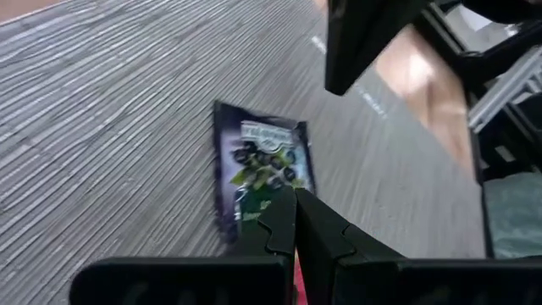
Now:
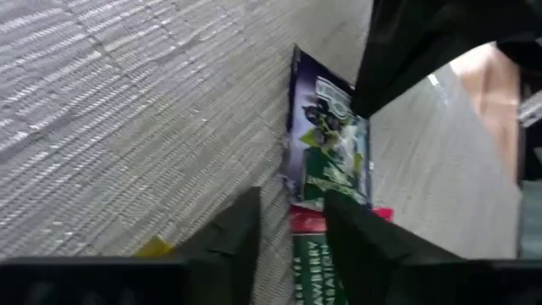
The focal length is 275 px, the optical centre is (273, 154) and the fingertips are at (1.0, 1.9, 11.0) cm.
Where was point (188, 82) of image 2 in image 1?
[118, 155]
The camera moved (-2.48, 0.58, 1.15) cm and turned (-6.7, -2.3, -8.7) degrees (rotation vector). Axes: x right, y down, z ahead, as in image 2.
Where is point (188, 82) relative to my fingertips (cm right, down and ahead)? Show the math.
In image 1: (118, 155)
Lens distortion: small
With the camera's turn undone = (118, 155) rotated by (6.7, 2.3, 8.7) degrees = (135, 101)
Shift in x = 135 - 188 = -53 px
Pixels from centre = 135 - 273 = -138 px
Depth = (focal length * move right - pixels from centre * move ahead) / shift = (275 * (-2.48) - (-138) * 1.15) / (-53) = (-682 - (-158.7)) / (-53) = -523.3 / (-53) = 9.9 cm
Right of the camera = (x - centre x) * depth / focal length = (188 - 273) * 9.9 / 275 = -3.1 cm
Down from the camera = (y - centre y) * depth / focal length = (82 - 154) * 9.9 / 275 = -2.6 cm
From the fingertips = (right, down, depth) - fingertips = (-3.1, -2.6, 9.9) - (1.0, 1.9, 11.0) = (-4.1, -4.5, -1.1) cm
Between the fingers? no
